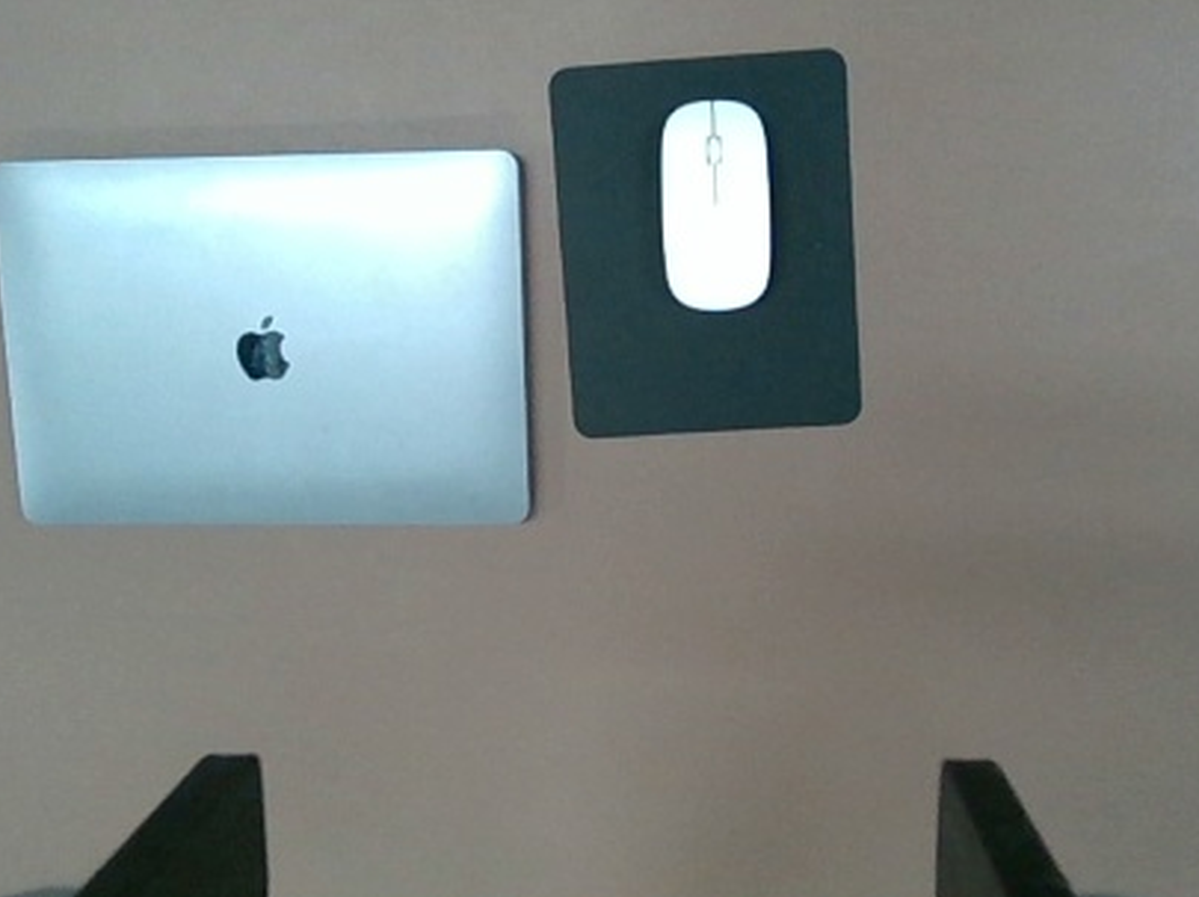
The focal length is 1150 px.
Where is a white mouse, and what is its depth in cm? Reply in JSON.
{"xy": [717, 247], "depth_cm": 63.3}
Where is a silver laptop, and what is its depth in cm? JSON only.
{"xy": [259, 341], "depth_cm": 65.5}
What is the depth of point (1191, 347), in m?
0.643
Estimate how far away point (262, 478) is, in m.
0.667
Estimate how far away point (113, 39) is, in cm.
64.5
